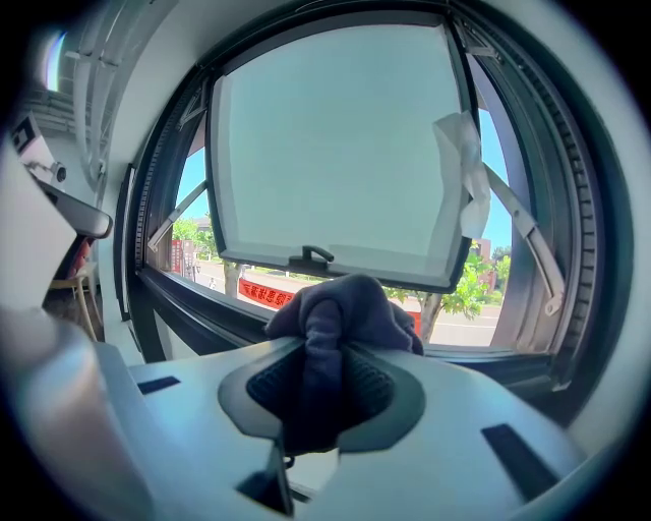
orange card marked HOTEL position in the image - Not in frame.
closest to lens, the cloth at pixel (336, 326) or the point at (211, 179) - The cloth at pixel (336, 326).
the point at (398, 145) depth value - 11.1 inches.
